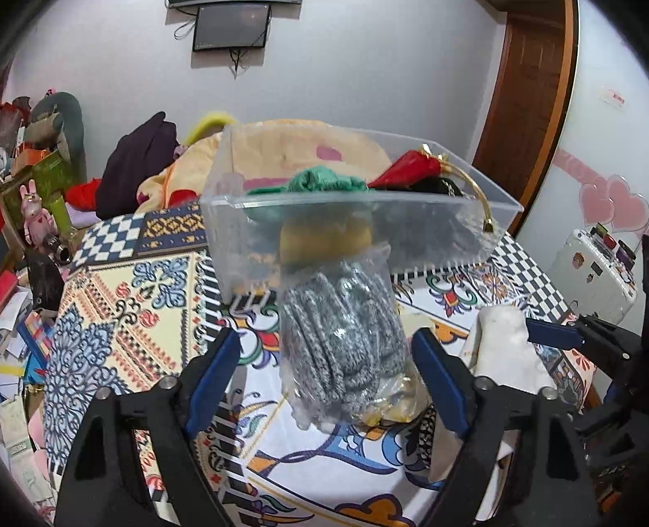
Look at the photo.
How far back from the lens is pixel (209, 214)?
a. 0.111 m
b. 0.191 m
a.
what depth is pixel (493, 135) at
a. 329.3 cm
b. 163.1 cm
b.
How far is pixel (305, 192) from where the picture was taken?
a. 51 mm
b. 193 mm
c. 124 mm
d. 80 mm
c.
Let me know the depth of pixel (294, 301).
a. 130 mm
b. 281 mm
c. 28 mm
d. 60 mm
a.
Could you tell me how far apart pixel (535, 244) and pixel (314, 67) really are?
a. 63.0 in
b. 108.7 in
a.
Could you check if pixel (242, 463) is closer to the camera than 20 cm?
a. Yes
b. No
a.
